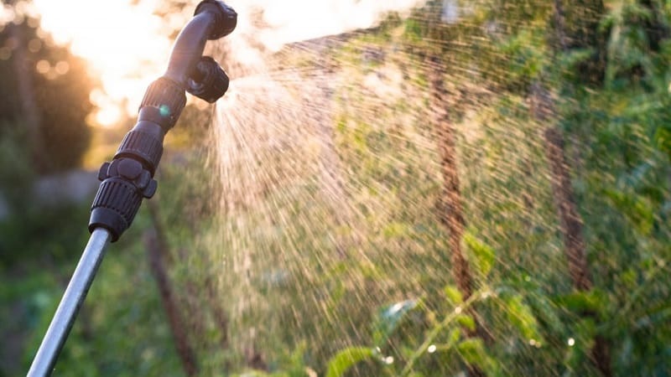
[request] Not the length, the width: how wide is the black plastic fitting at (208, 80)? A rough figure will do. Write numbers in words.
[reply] Two centimetres
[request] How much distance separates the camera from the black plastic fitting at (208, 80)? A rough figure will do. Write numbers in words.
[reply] Fifty-seven centimetres
